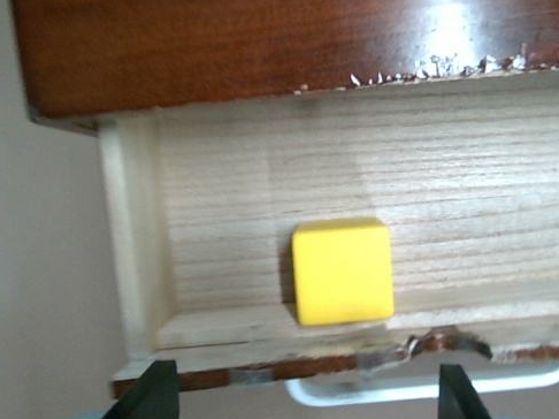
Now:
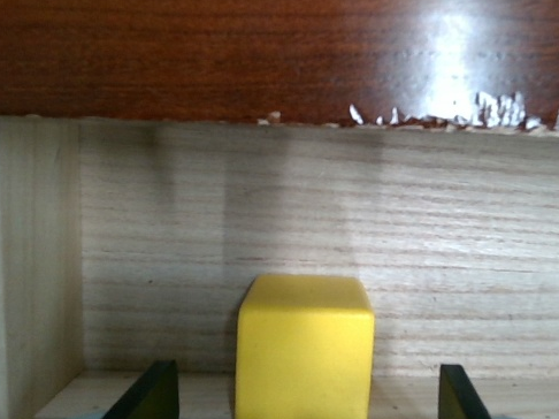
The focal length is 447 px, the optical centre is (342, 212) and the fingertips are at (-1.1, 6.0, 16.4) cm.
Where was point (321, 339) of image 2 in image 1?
[352, 248]
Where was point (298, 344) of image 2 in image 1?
[336, 255]
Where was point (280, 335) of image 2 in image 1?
[322, 249]
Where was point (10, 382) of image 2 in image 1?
[141, 304]
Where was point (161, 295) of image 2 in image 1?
[230, 247]
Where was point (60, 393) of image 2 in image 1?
[168, 322]
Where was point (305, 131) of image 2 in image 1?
[323, 108]
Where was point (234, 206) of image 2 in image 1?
[276, 173]
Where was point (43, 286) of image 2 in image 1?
[151, 240]
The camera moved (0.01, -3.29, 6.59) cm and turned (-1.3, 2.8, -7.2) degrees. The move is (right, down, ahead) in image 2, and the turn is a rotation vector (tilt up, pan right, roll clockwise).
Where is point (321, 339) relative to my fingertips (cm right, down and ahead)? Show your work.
Same point in image 1: (352, 248)
Lens distortion: small
With the camera's turn undone = (352, 248) rotated by (1.3, -2.8, 7.2) degrees = (326, 237)
Shift in y = 237 - 339 = -102 px
Pixels from centre = 237 - 212 = 25 px
Depth = (focal length × move down - pixels from centre × move ahead) / shift = (447 × (-3.29) - 25 × 6.59) / (-102) = (-1470.63 - 164.75) / (-102) = -1635.38 / (-102) = 16.0 cm
Right of the camera = (x - centre x) × depth / focal length = (321 - 342) × 16.0 / 447 = -0.8 cm
Down from the camera = (y - centre y) × depth / focal length = (339 - 212) × 16.0 / 447 = 4.5 cm
Offset = (right, down, depth) - fingertips = (-0.8, 4.5, 16.0) - (-1.1, 6.0, 16.4) = (0.3, -1.5, -0.4) cm
Would the fingertips close on that exact spot? maybe
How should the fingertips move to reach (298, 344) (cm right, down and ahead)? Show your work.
Same point in image 1: (336, 255)
Lens distortion: small
With the camera's turn undone = (336, 255) rotated by (1.3, -2.8, 7.2) degrees = (309, 242)
Shift in y = 242 - 344 = -102 px
Pixels from centre = 242 - 212 = 30 px
Depth = (focal length × move down - pixels from centre × move ahead) / shift = (447 × (-3.29) - 30 × 6.59) / (-102) = (-1470.63 - 197.7) / (-102) = -1668.33 / (-102) = 16.4 cm
Right of the camera = (x - centre x) × depth / focal length = (298 - 342) × 16.4 / 447 = -1.6 cm
Down from the camera = (y - centre y) × depth / focal length = (344 - 212) × 16.4 / 447 = 4.8 cm
Offset = (right, down, depth) - fingertips = (-1.6, 4.8, 16.4) - (-1.1, 6.0, 16.4) = (-0.5, -1.2, 0.0) cm
Would the fingertips close on that exact spot? maybe
